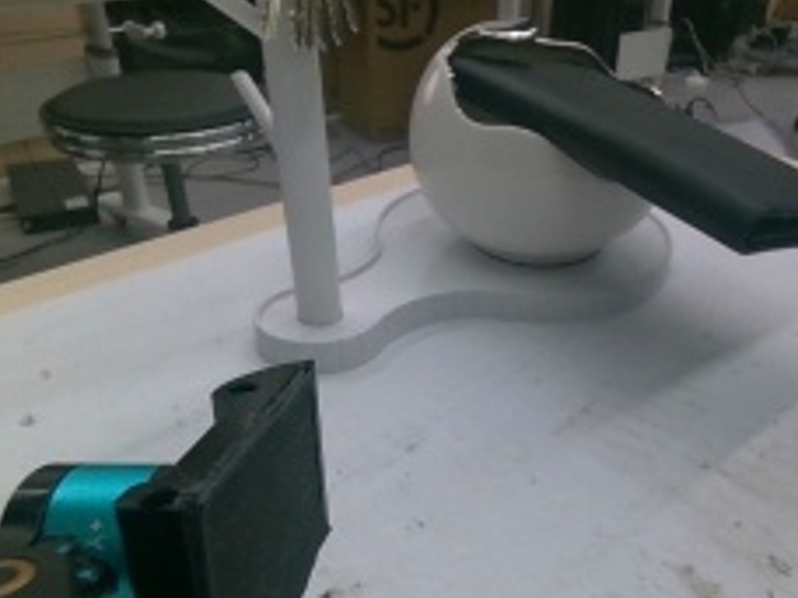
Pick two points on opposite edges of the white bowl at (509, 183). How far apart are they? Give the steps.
Physical size: about 11.5 cm
Opposite edges: (427, 71), (581, 257)
Apparent size = sqrt((581 - 427)^2 + (257 - 71)^2) = 241 px
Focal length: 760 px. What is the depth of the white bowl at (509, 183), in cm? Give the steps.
Depth = focal length * physical size / apparent size = 760 * 11.5 / 241 = 36.3 cm
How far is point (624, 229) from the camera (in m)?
0.382
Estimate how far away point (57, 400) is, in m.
0.307
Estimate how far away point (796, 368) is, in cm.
35.6
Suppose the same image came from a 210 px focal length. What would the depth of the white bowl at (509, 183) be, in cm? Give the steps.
Depth = focal length * physical size / apparent size = 210 * 11.5 / 241 = 10.0 cm
